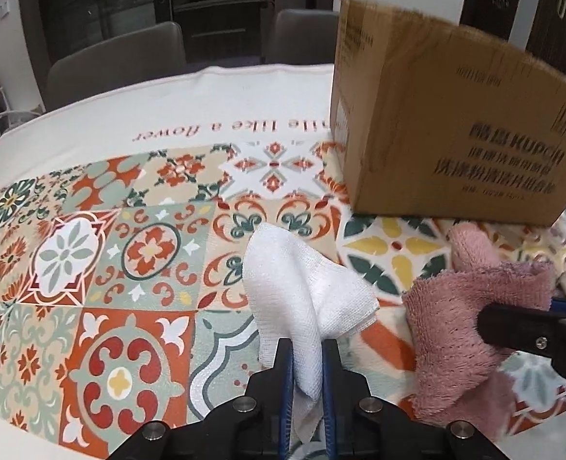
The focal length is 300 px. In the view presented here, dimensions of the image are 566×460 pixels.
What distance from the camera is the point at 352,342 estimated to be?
157 millimetres

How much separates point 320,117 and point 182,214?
0.684ft

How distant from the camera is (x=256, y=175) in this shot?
262 millimetres

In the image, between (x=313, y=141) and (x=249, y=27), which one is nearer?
(x=313, y=141)

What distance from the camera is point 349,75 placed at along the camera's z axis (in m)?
0.206

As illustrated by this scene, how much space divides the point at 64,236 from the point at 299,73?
0.435 metres

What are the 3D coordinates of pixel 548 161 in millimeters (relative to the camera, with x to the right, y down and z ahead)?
(204, -65, 160)

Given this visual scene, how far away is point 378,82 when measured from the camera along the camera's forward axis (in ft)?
0.479

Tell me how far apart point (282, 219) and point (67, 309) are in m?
0.179

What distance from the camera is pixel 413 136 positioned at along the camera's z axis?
165mm

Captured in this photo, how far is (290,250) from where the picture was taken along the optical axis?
0.138 m

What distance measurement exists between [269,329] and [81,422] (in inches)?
5.37

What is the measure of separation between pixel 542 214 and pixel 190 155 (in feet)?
1.163

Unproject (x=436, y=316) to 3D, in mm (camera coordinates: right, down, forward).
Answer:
(72, 39, 122)

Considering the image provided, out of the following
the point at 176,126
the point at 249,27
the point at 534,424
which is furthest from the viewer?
the point at 249,27

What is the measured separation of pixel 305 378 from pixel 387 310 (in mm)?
87

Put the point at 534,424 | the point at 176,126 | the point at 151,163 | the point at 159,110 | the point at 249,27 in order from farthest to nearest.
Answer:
1. the point at 249,27
2. the point at 159,110
3. the point at 176,126
4. the point at 151,163
5. the point at 534,424

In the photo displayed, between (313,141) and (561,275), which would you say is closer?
(561,275)

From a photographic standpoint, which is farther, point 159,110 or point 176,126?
point 159,110

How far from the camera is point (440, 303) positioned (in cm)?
12.3

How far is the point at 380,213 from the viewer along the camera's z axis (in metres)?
0.220

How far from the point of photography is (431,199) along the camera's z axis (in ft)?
0.672

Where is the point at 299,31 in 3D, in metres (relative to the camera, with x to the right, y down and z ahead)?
(0.025, -0.416, 0.517)
